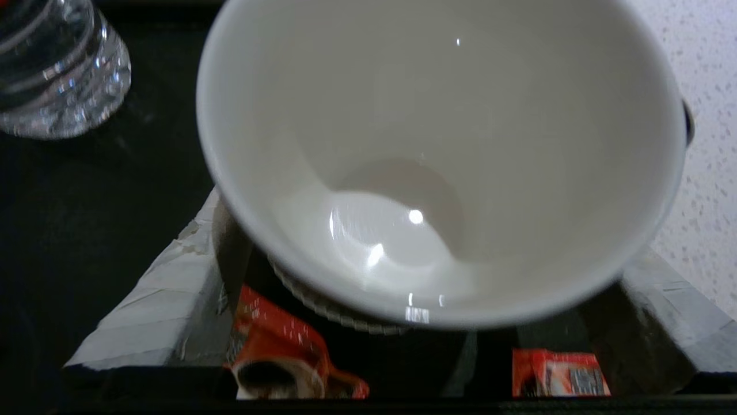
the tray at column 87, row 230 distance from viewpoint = 16.9 cm.
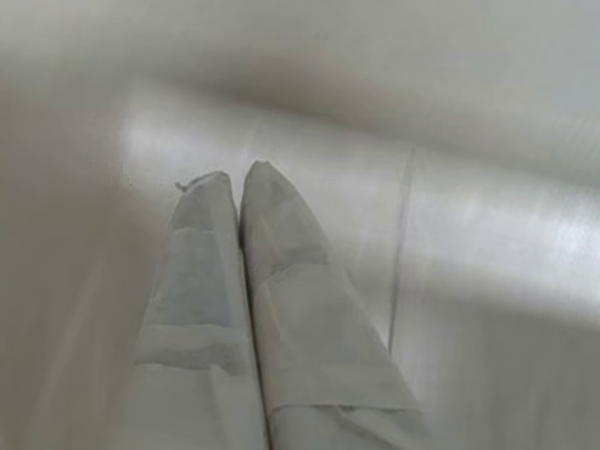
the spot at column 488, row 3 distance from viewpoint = 42.5 cm.
